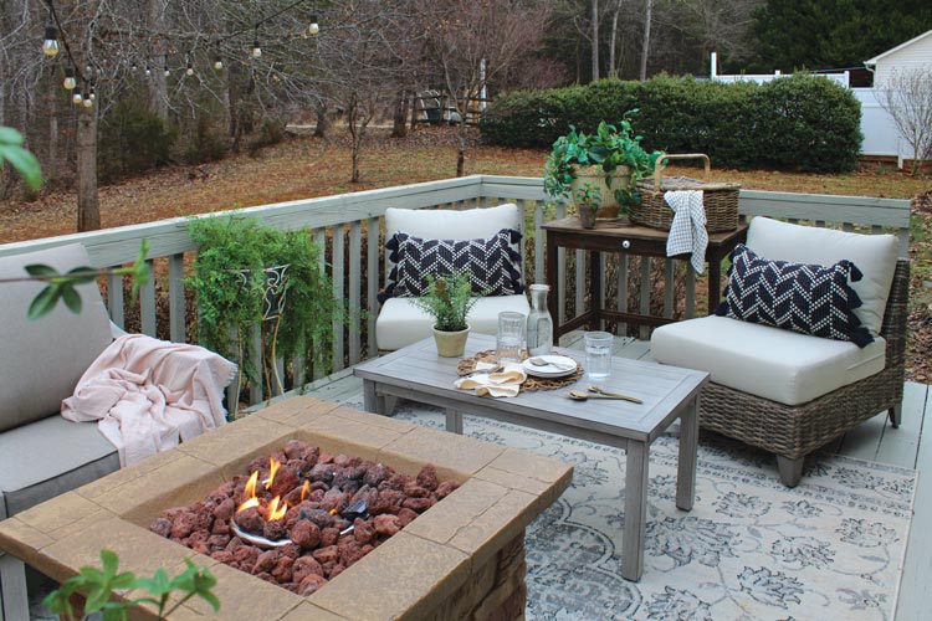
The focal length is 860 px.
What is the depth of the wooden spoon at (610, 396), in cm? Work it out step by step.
Opposite edges: (568, 397), (642, 400)
True size across the view ≈ 22.9 cm
Apparent size = sqrt((642 - 568)^2 + (400 - 397)^2) = 74 px
Depth = focal length * true size / apparent size = 860 * 22.9 / 74 = 266.1 cm
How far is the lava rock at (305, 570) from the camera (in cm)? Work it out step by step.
Opposite edges: (292, 570), (322, 570)
True size across the view ≈ 6.0 cm
Apparent size = 322 - 292 = 30 px
Depth = focal length * true size / apparent size = 860 * 6.0 / 30 = 172.0 cm
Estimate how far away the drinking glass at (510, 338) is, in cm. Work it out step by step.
Opposite edges: (511, 311), (509, 363)
True size across the view ≈ 17.7 cm
Apparent size = sqrt((511 - 509)^2 + (363 - 311)^2) = 52 px
Depth = focal length * true size / apparent size = 860 * 17.7 / 52 = 292.7 cm
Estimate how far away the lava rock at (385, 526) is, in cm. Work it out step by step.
Opposite edges: (373, 525), (401, 525)
True size across the view ≈ 6.0 cm
Apparent size = 401 - 373 = 28 px
Depth = focal length * true size / apparent size = 860 * 6.0 / 28 = 184.3 cm
